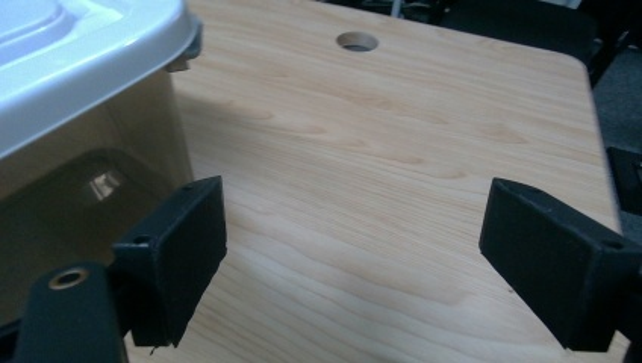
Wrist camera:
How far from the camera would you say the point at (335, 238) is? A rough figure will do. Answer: Around 21 cm
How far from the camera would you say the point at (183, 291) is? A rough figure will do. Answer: Around 7 cm
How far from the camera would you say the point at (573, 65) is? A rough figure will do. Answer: Around 37 cm
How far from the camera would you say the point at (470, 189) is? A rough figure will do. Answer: Around 25 cm
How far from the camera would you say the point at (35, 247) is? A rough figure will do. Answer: Around 18 cm
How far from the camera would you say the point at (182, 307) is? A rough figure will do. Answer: Around 7 cm
